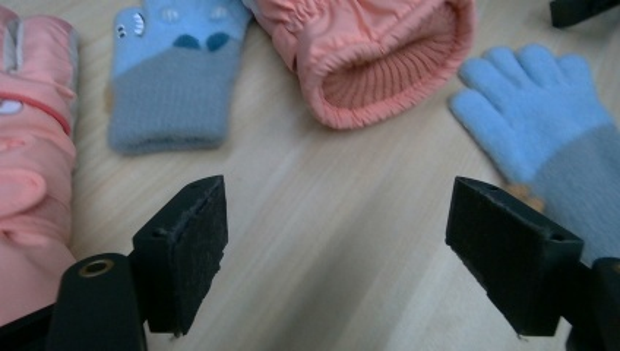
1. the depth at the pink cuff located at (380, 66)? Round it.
15 cm
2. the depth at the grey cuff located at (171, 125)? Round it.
14 cm
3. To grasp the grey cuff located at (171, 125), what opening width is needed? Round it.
5 cm
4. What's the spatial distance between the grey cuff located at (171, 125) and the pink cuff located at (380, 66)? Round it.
10 cm
